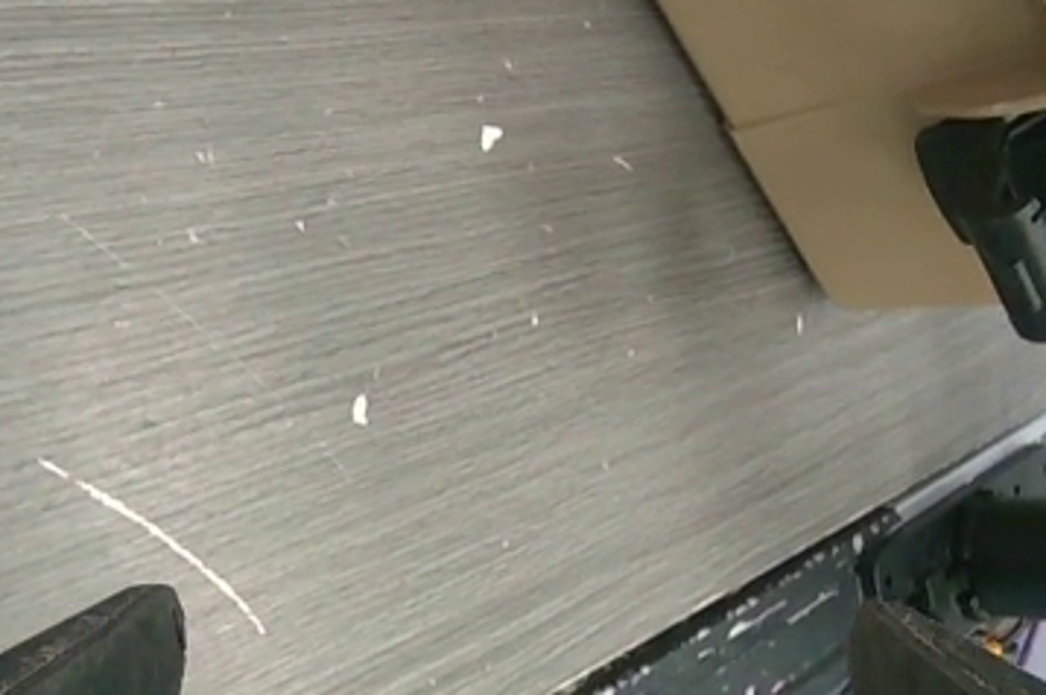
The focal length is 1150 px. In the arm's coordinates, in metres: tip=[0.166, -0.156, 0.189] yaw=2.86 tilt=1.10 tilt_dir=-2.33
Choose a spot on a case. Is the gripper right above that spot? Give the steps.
Case: pixel (1012, 27)
Where the gripper would land: (24, 563)
Error right in the image ≈ 0.237 m
Error up in the image ≈ 0.164 m
Image right, in the arm's axes = (cos(yaw), sin(yaw)) = (cos(2.86), sin(2.86)) = (-0.961, 0.278)
Image up, in the arm's axes = (-sin(yaw), cos(yaw)) = (-0.278, -0.961)
Move = error right · image right + error up · image up = 0.237 · (-0.961, 0.278) + 0.164 · (-0.278, -0.961) = (-0.273, -0.092) m
New position = tip + move = (0.166, -0.156) + (-0.273, -0.092) = (-0.107, -0.248) m
Distance to move = √((-0.273)² + (-0.092)²) = 0.288 m
Lined up (within 0.02 m)? 0.288 ≥ 0.02, so no
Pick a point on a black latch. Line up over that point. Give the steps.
Black latch: pixel (1018, 217)
Where the gripper would land: (24, 563)
Error right in the image ≈ 0.212 m
Error up in the image ≈ 0.099 m
Image right, in the arm's axes = (cos(yaw), sin(yaw)) = (cos(2.86), sin(2.86)) = (-0.961, 0.278)
Image up, in the arm's axes = (-sin(yaw), cos(yaw)) = (-0.278, -0.961)
Move = error right · image right + error up · image up = 0.212 · (-0.961, 0.278) + 0.099 · (-0.278, -0.961) = (-0.231, -0.036) m
New position = tip + move = (0.166, -0.156) + (-0.231, -0.036) = (-0.065, -0.192) m
Distance to move = √((-0.231)² + (-0.036)²) = 0.234 m
Lined up already (within 0.02 m)? 0.234 ≥ 0.02, so no
